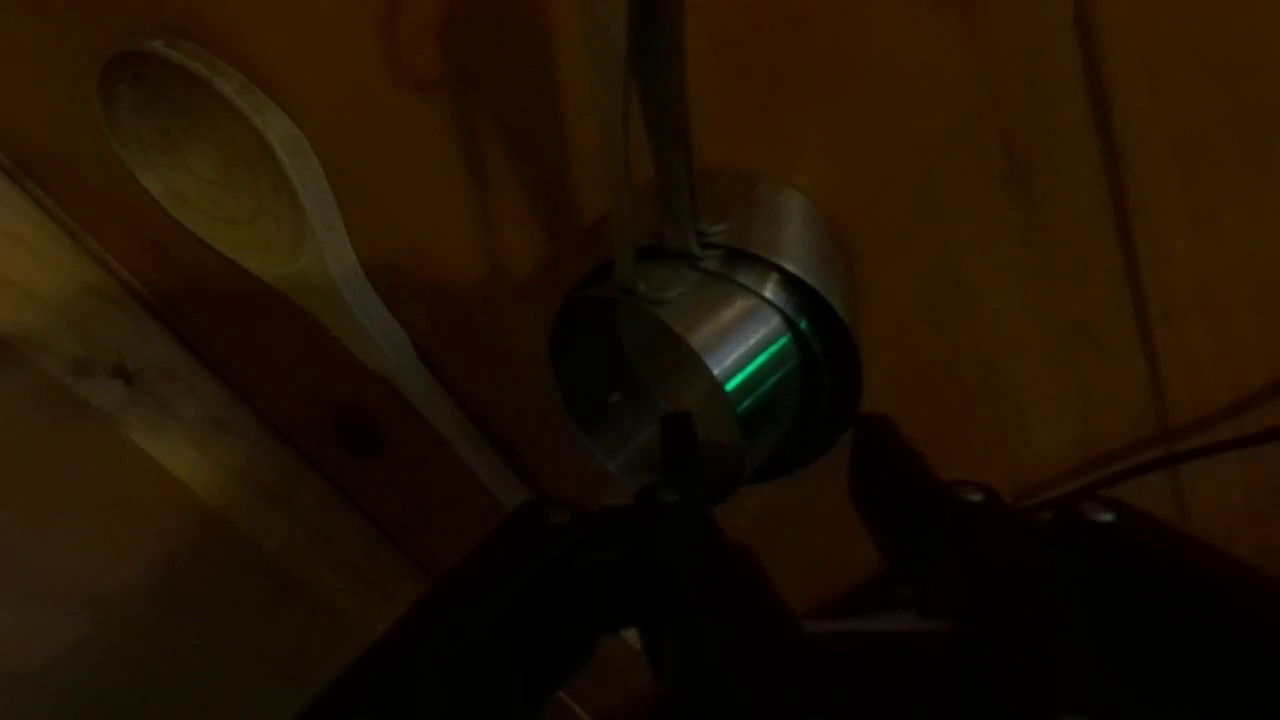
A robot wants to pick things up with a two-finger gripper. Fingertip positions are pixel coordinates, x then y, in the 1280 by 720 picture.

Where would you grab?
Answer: [[316, 344], [412, 271]]

